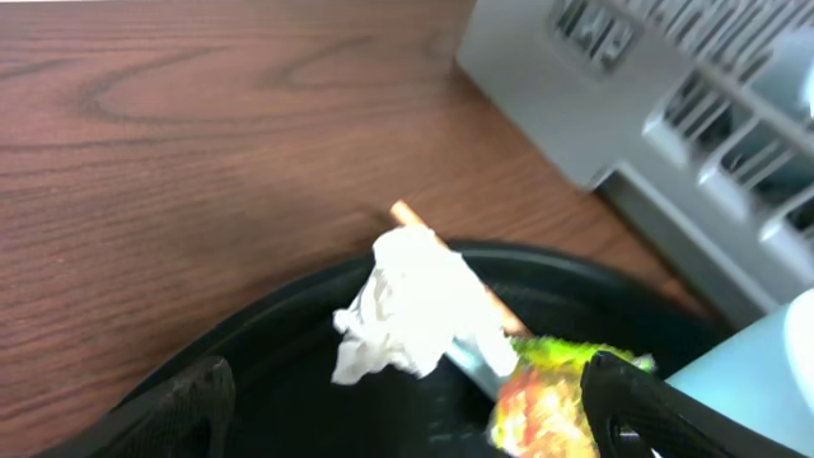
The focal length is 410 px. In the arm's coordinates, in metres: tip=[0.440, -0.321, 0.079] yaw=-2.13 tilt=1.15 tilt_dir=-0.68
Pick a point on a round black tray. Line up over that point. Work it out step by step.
Round black tray: pixel (397, 415)
Going straight down, the gripper lands at: (353, 445)
Error right in the image: about 0.017 m
Error up in the image: about 0.012 m
Image right, in the arm's axes = (cos(yaw), sin(yaw)) = (cos(-2.13), sin(-2.13)) = (-0.531, -0.848)
Image up, in the arm's axes = (-sin(yaw), cos(yaw)) = (0.848, -0.531)
Move = error right * image right + error up * image up = 0.017 * (-0.531, -0.848) + 0.012 * (0.848, -0.531) = (0.001, -0.021) m
Target = tip + move = (0.440, -0.321) + (0.001, -0.021) = (0.441, -0.342) m
Distance to move = sqrt(0.001^2 + (-0.021)^2) = 0.021 m
Already lined up (within 0.02 m)? 0.021 >= 0.02, so no
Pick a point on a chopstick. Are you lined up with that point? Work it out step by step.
Chopstick: pixel (402, 214)
Going straight down, the gripper lands at: (353, 445)
Error right in the image: about 0.010 m
Error up in the image: about 0.092 m
Image right, in the arm's axes = (cos(yaw), sin(yaw)) = (cos(-2.13), sin(-2.13)) = (-0.531, -0.848)
Image up, in the arm's axes = (-sin(yaw), cos(yaw)) = (0.848, -0.531)
Move = error right * image right + error up * image up = 0.010 * (-0.531, -0.848) + 0.092 * (0.848, -0.531) = (0.073, -0.057) m
Target = tip + move = (0.440, -0.321) + (0.073, -0.057) = (0.513, -0.378) m
Distance to move = sqrt(0.073^2 + (-0.057)^2) = 0.093 m
Lined up (within 0.02 m)? 0.093 >= 0.02, so no
